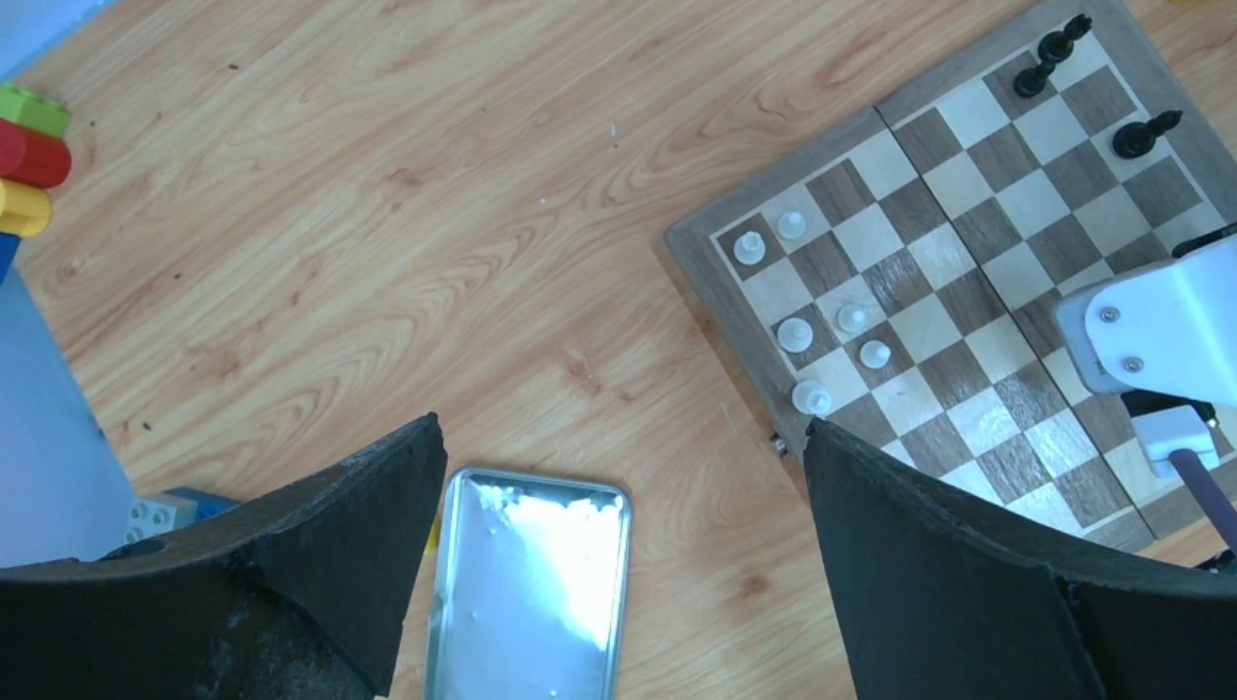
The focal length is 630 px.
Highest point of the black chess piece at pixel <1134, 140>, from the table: 6 centimeters.
